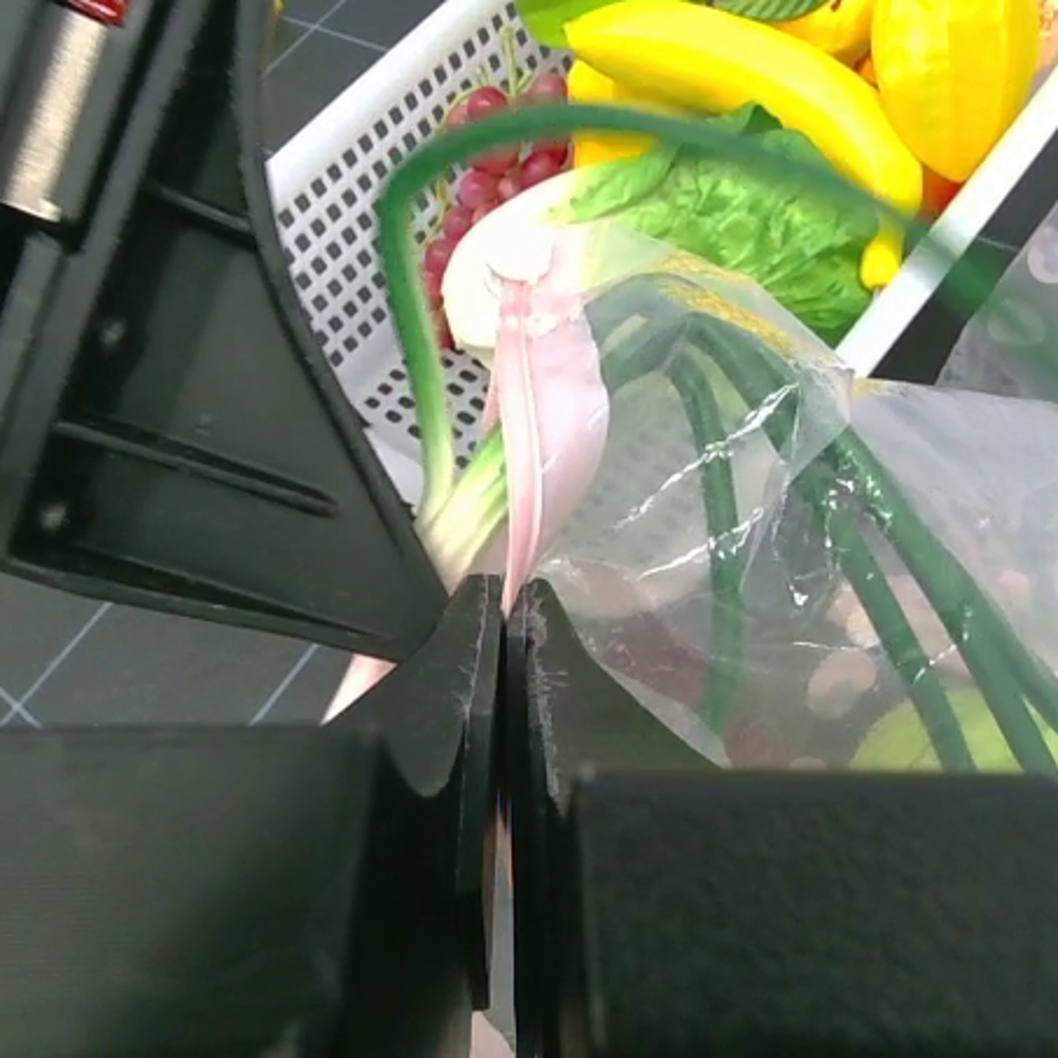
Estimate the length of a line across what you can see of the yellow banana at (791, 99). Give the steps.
Actual size ~ 13.8 cm
Edges: (595, 9), (912, 154)
Size in pixels = sqrt((912 - 595)**2 + (154 - 9)**2) = 349 px
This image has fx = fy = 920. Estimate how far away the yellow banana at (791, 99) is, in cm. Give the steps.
Distance = focal length * actual size / size in pixels = 920 * 13.8 / 349 = 36.4 cm
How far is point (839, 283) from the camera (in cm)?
35.6
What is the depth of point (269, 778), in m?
0.033
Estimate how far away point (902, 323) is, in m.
0.301
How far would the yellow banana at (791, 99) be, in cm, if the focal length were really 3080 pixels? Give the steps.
Distance = focal length * actual size / size in pixels = 3080 * 13.8 / 349 = 121.8 cm
